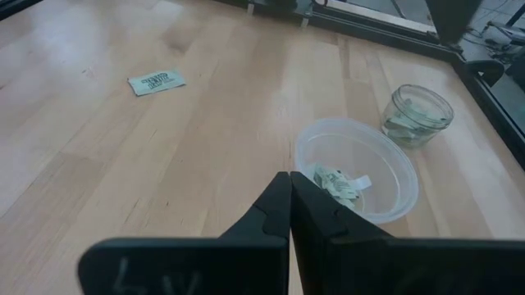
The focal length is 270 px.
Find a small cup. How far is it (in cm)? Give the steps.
Pixel: (418, 114)
Edge pixels: (388, 104), (439, 130)
Span in the image = √((439 − 388)² + (130 − 104)²) = 57 px
Real span ≈ 6.6 cm
Distance from the camera = focal length × real span / span in the image = 270 × 6.6 / 57 = 31.3 cm
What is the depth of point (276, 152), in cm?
28.5
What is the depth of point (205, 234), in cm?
21.4
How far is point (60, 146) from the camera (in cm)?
23.9
